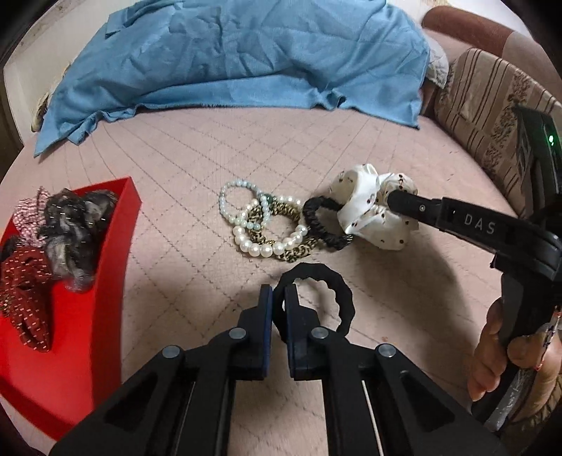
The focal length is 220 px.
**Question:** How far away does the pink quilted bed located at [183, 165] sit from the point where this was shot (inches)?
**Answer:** 9.0

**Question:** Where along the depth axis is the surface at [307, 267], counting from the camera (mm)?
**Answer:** 140

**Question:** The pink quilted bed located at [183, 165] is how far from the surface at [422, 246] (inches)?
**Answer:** 11.1

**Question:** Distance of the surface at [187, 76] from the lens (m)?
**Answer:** 0.313

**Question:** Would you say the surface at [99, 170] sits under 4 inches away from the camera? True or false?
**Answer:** false

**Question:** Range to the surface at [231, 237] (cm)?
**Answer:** 17.9

